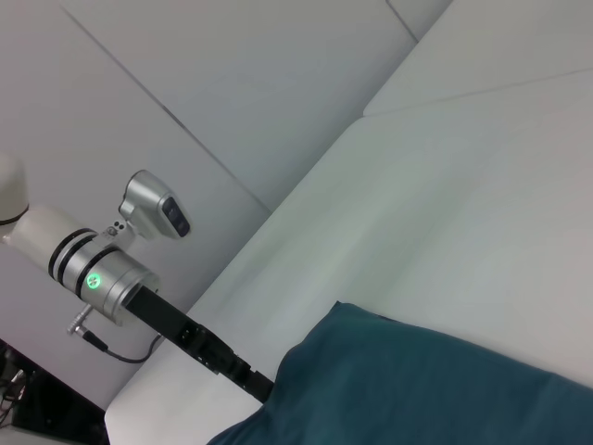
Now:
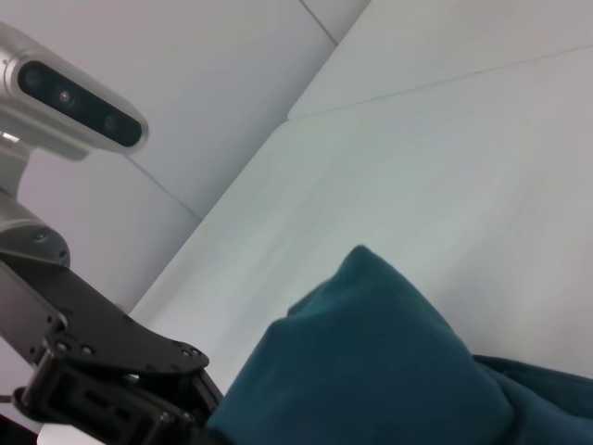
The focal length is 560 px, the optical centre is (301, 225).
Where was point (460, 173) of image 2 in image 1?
[557, 175]
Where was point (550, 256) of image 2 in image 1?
out of view
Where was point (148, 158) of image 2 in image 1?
[224, 149]
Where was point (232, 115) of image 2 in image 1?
[307, 110]
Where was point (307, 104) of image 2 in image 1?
[384, 101]
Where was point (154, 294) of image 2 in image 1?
[222, 283]
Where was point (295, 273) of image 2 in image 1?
[369, 270]
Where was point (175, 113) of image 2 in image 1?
[252, 106]
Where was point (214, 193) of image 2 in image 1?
[284, 187]
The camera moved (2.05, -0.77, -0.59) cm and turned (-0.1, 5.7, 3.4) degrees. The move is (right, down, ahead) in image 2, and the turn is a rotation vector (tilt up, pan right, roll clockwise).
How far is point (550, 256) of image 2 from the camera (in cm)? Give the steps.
Same point in image 1: out of view, so can't triangulate
Depth ≈ 35.5 cm
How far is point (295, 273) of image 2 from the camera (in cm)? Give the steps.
Same point in image 1: (369, 270)
Lens distortion: small
Corrected for the turn = (369, 270) rotated by (0.1, -5.7, -3.4) degrees = (315, 266)
Disparity in x = 315 − 295 = 20 px
Pixels from centre = 315 − 301 = 14 px
Depth = (focal length × move right − pixels from centre × move ahead) / disparity = (560 × 2.05 − 14 × (-0.59)) / 20 = (1148 − (-8.26)) / 20 = 1156.26 / 20 = 57.8 cm
